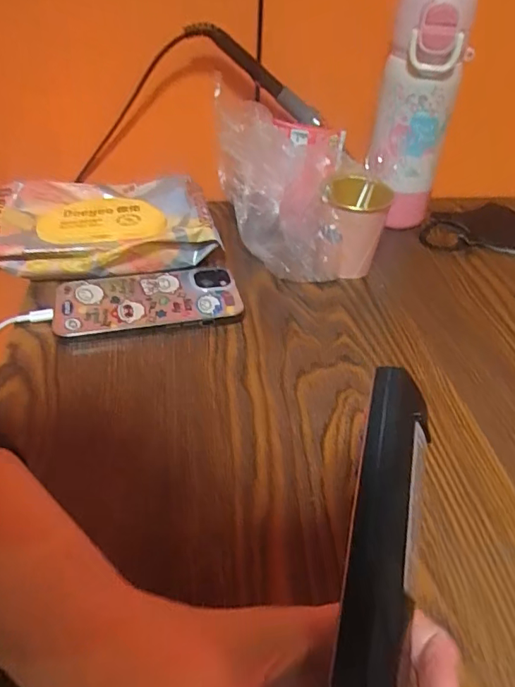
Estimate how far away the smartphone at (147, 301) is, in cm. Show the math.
Edge pixels: (52, 311), (238, 291)
True span across the view ≈ 15.7 cm
Apparent span = √((238 − 52)² + (311 − 291)²) = 187 px
Focal length ≈ 500 px
Depth = focal length × true span ÷ apparent span = 500 × 15.7 ÷ 187 = 42.0 cm
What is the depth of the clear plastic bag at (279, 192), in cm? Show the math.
Edge pixels: (217, 80), (335, 278)
True span across the view ≈ 21.5 cm
Apparent span = √((335 − 217)² + (278 − 80)²) = 230 px
Depth = focal length × true span ÷ apparent span = 500 × 21.5 ÷ 230 = 46.7 cm
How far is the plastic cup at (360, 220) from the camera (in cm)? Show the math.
Edge pixels: (356, 174), (356, 279)
True span across the view ≈ 9.7 cm
Apparent span = 279 − 174 = 105 px
Depth = focal length × true span ÷ apparent span = 500 × 9.7 ÷ 105 = 46.2 cm
